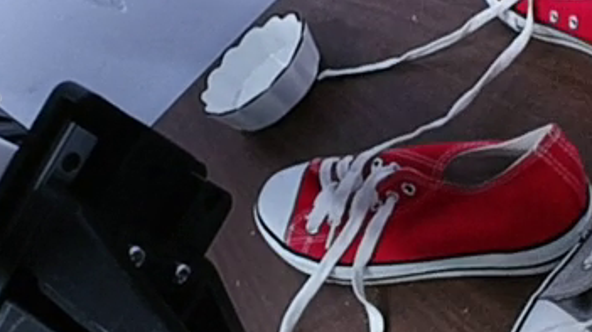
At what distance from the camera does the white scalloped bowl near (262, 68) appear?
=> 56.4 centimetres
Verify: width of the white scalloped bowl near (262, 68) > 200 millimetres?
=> no
